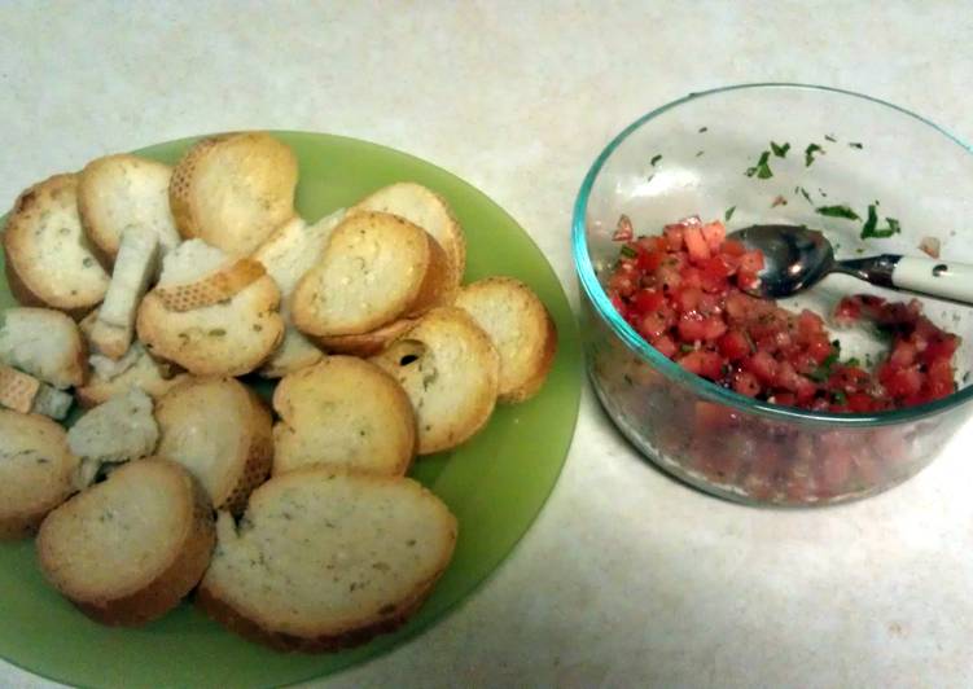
Question: need distance the point at (x=246, y=517) to the round bread slice seen at (x=328, y=558)
A) 3.3 cm
B) 1.6 cm
Answer: A) 3.3 cm

Question: what is distance between the point at (x=147, y=517) and the point at (x=634, y=503)
A) 12.2 cm
B) 25.1 cm
C) 17.5 cm
Answer: C) 17.5 cm

Question: Report the depth value at the point at (x=634, y=503).
A) 15.0 cm
B) 50.7 cm
C) 27.5 cm
Answer: B) 50.7 cm

Question: How far is the point at (x=147, y=517) from where the picture was taken?
A) 46.6 cm
B) 32.8 cm
Answer: A) 46.6 cm

Question: What's the depth of the point at (x=246, y=517) in this frame?
A) 96.2 cm
B) 47.7 cm
Answer: B) 47.7 cm

Question: Next: the round bread slice seen at (x=328, y=558) or the point at (x=854, y=180), which is closer to the camera?
A) the round bread slice seen at (x=328, y=558)
B) the point at (x=854, y=180)
Answer: A) the round bread slice seen at (x=328, y=558)

